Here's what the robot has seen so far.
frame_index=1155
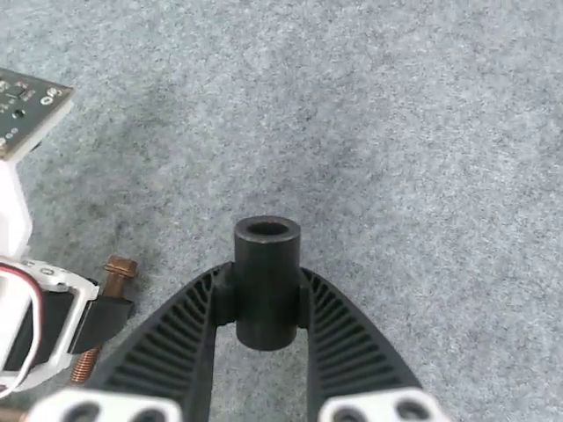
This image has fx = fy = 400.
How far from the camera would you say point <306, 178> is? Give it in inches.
about 10.3 inches
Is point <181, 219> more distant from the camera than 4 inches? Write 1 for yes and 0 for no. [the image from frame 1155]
1
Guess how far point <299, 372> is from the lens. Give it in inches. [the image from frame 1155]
about 8.8 inches
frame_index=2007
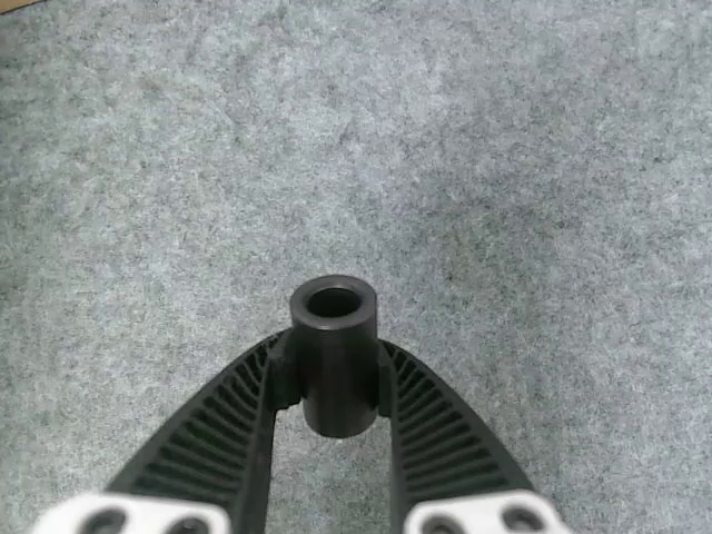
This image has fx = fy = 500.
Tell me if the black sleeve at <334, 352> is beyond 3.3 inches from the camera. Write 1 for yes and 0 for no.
1
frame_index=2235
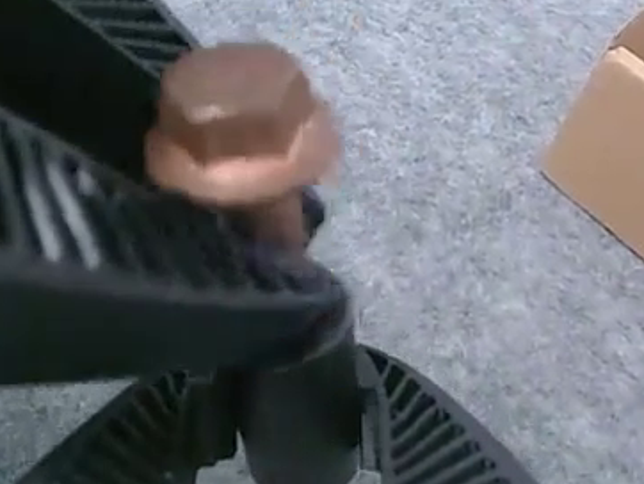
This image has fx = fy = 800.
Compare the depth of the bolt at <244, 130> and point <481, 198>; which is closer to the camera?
the bolt at <244, 130>
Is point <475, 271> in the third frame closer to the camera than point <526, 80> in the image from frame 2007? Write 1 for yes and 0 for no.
0
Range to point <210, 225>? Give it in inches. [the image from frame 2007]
about 9.2 inches
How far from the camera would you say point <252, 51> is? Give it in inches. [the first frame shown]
about 11.8 inches
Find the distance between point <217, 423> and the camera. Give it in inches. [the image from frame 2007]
about 3.8 inches
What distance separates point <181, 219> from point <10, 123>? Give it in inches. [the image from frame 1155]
about 4.5 inches
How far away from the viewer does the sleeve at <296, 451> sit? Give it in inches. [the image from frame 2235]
about 4.8 inches
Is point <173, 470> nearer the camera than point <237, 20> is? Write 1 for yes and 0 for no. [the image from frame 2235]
1
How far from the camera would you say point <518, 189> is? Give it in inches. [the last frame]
about 12.9 inches
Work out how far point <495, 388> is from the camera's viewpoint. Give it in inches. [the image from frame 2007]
about 8.8 inches
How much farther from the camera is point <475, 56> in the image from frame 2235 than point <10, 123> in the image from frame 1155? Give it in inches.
8.4 inches
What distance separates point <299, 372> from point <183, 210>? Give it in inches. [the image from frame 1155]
about 4.9 inches
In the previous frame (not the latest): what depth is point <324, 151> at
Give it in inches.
about 9.4 inches
